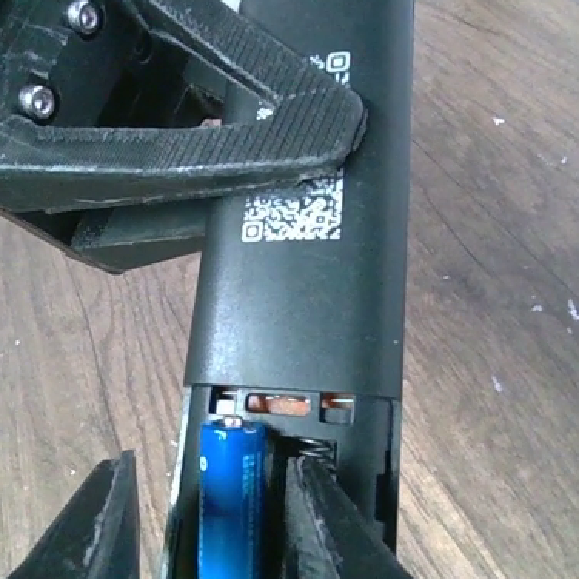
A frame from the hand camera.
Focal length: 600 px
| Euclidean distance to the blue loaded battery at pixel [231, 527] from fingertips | 5 millimetres. |
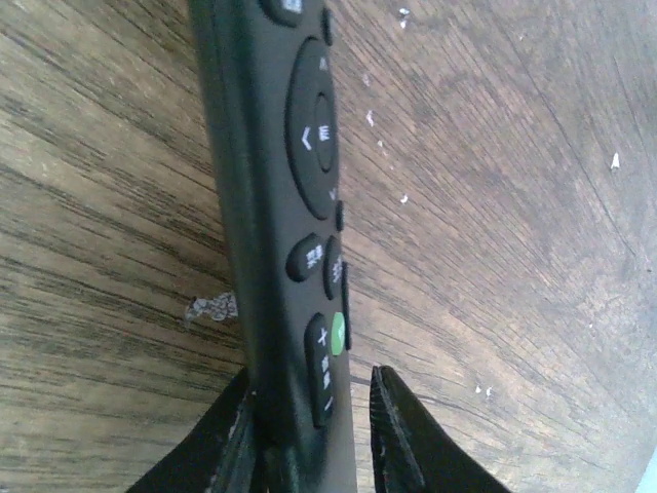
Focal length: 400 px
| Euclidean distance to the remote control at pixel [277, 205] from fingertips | 54 millimetres. |
